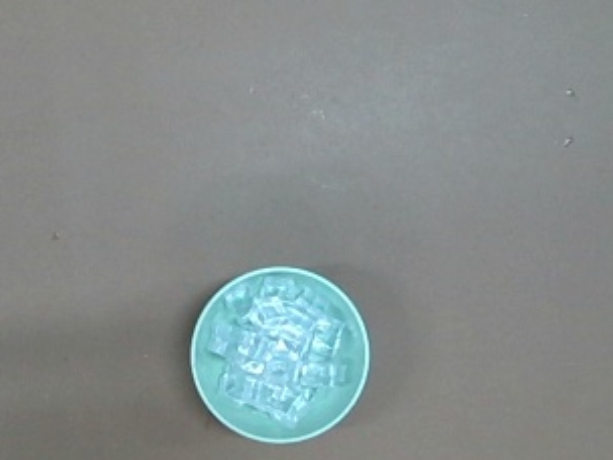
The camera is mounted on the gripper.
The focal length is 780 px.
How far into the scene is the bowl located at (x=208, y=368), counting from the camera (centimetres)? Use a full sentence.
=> From where the picture was taken, the bowl located at (x=208, y=368) is about 58.9 centimetres away.
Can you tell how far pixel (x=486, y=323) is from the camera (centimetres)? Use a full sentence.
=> Measured from the camera, pixel (x=486, y=323) is 64.9 centimetres away.
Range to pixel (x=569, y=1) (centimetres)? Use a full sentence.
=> Pixel (x=569, y=1) has a depth from the camera of 64.0 centimetres.
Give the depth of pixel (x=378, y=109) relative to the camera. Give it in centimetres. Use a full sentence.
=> The distance from the camera to pixel (x=378, y=109) is 63.4 centimetres.
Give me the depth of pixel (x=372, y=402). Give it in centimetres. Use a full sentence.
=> Pixel (x=372, y=402) lies at roughly 64.6 centimetres from the camera.
